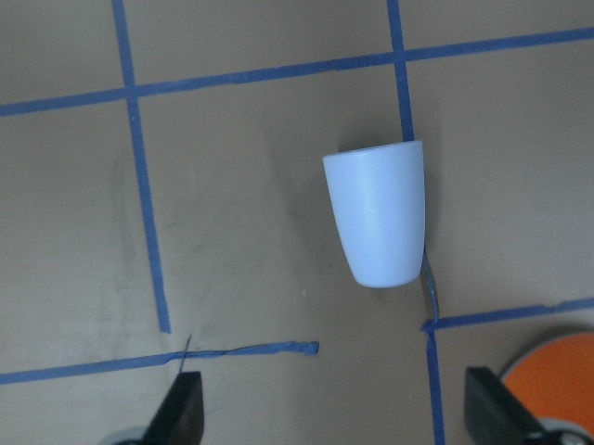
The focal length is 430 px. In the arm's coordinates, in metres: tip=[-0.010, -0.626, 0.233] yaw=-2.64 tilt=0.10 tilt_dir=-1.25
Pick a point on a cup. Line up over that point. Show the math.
Cup: pixel (376, 184)
Going straight down, the gripper lands at: (310, 285)
Offset right in the image ~ 0.047 m
Offset up in the image ~ 0.084 m
Image right, in the arm's axes = (cos(yaw), sin(yaw)) = (cos(-2.64), sin(-2.64)) = (-0.877, -0.481)
Image up, in the arm's axes = (-sin(yaw), cos(yaw)) = (0.481, -0.877)
Move = offset right * image right + offset up * image up = 0.047 * (-0.877, -0.481) + 0.084 * (0.481, -0.877) = (-0.001, -0.096) m
Goal = tip + move = (-0.010, -0.626) + (-0.001, -0.096) = (-0.011, -0.722) m
Distance to move = sqrt((-0.001)**2 + (-0.096)**2) = 0.096 m
Lined up before moving (within 0.02 m)? 0.096 >= 0.02, so no
